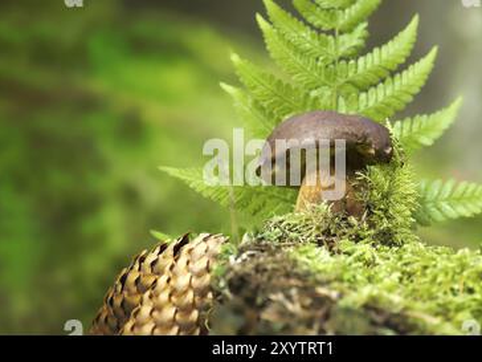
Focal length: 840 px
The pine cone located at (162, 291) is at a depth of 0.369 m.
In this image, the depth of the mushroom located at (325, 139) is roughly 0.408 m.
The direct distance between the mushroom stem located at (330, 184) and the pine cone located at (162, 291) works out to 0.108 m.
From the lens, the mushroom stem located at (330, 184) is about 0.428 m away.
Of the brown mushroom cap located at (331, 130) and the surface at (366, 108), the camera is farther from the surface at (366, 108).
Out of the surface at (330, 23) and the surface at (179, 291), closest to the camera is the surface at (179, 291).
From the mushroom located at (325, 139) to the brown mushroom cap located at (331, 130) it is 0.006 m.
